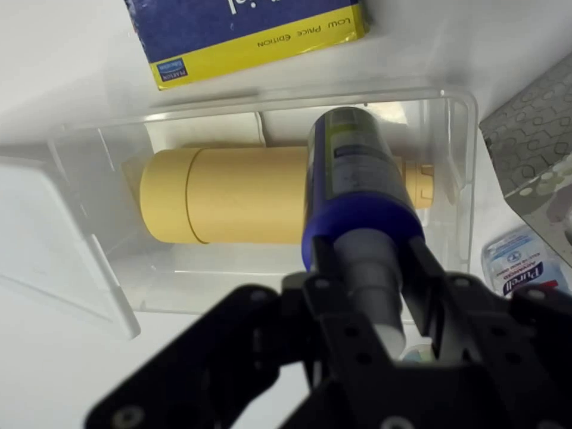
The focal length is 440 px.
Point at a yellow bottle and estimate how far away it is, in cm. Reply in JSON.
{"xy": [246, 193], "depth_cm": 37.4}
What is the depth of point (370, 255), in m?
0.156
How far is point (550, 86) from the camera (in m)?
0.323
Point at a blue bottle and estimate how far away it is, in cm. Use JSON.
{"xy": [362, 167], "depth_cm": 19.2}
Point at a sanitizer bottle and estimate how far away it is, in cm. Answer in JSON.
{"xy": [519, 261], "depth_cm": 38.2}
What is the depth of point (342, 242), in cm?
16.6
